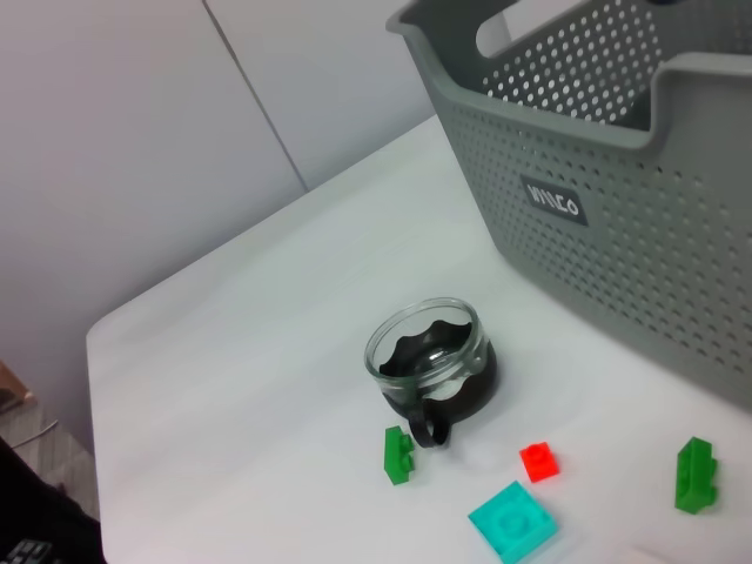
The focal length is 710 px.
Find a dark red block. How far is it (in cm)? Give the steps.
Position in the image: (538, 461)
Edge pixels: (532, 444), (545, 477)
Size in pixels = √((545 - 532)² + (477 - 444)²) = 35 px
Actual size ≈ 1.8 cm
Depth = focal length · actual size / size in pixels = 710 · 1.8 / 35 = 36.5 cm
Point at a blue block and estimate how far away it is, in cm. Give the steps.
Position in the image: (515, 525)
Edge pixels: (489, 542), (537, 504)
Size in pixels = √((537 - 489)² + (542 - 504)²) = 61 px
Actual size ≈ 3.0 cm
Depth = focal length · actual size / size in pixels = 710 · 3.0 / 61 = 34.9 cm
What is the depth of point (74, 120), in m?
0.72
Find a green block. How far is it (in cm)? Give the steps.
Position in the image: (696, 464)
Edge pixels: (695, 514), (699, 440)
Size in pixels = √((699 - 695)² + (514 - 440)²) = 74 px
Actual size ≈ 3.4 cm
Depth = focal length · actual size / size in pixels = 710 · 3.4 / 74 = 32.6 cm
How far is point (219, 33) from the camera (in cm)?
74.7
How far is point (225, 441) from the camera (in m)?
0.53
